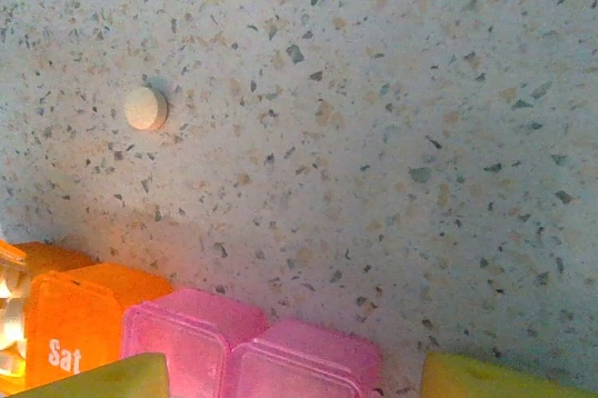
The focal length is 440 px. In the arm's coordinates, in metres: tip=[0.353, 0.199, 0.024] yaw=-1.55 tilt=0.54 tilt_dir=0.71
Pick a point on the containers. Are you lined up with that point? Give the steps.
Containers: pixel (255, 387)
Spot straight below the gripper: (296, 375)
Error right in the image ~ -0.006 m
Error up in the image ~ 0.000 m
Image right, in the arm's axes = (cos(yaw), sin(yaw)) = (cos(-1.55), sin(-1.55)) = (0.021, -1.000)
Image up, in the arm's axes = (-sin(yaw), cos(yaw)) = (1.000, 0.021)
Move = error right * image right + error up * image up = -0.006 * (0.021, -1.000) + 0.000 * (1.000, 0.021) = (0.000, 0.006) m
Target = tip + move = (0.353, 0.199) + (0.000, 0.006) = (0.353, 0.205) m
Length of the move = sqrt(0.000**2 + 0.006**2) = 0.006 m
Lined up (within 0.02 m)? 0.006 < 0.02, so yes
